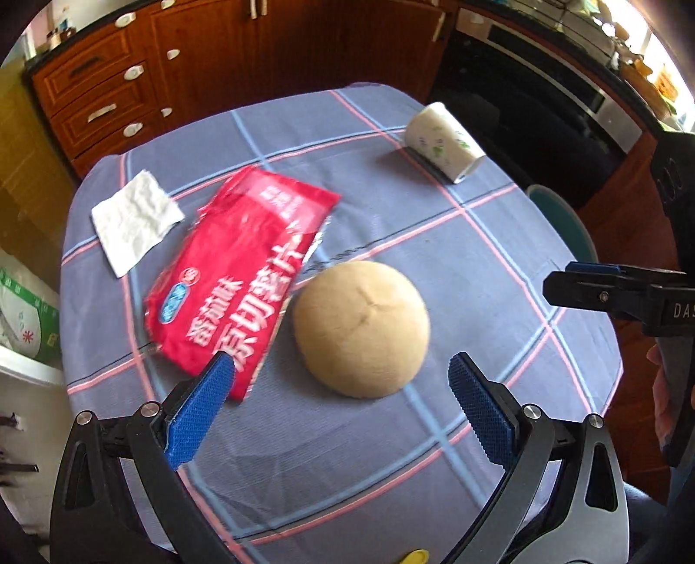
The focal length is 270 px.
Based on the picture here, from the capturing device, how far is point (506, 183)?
305mm

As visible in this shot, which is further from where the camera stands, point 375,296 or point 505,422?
point 375,296

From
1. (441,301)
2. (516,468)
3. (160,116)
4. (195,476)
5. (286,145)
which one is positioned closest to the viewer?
(516,468)

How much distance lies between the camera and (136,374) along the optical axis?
0.15m

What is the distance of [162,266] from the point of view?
19.5 centimetres

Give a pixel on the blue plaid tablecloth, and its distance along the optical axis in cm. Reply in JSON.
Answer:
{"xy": [434, 455], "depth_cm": 15.3}

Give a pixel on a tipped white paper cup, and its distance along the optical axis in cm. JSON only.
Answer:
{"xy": [442, 142], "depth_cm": 24.6}

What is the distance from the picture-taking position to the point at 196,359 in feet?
0.50

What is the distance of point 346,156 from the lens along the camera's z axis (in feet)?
0.92

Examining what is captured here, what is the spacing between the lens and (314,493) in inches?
5.31

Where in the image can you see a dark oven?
(542,100)

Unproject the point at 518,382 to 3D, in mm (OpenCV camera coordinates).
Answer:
(155, 89, 183)

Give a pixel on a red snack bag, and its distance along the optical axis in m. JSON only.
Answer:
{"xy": [238, 277], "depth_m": 0.182}

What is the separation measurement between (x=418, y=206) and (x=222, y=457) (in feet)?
0.91

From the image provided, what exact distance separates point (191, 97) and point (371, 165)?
0.92 m

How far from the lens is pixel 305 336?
0.549ft

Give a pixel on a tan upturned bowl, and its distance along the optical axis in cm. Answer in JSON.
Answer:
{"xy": [362, 325], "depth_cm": 15.6}

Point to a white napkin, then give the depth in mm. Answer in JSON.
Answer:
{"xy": [134, 219], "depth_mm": 208}

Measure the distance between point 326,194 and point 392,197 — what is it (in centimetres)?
6.8

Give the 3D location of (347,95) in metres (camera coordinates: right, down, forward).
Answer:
(0.013, -0.304, 0.361)

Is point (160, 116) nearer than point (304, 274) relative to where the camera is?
No

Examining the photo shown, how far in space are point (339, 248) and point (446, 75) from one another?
0.81 m

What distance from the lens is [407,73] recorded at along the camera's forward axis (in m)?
0.72
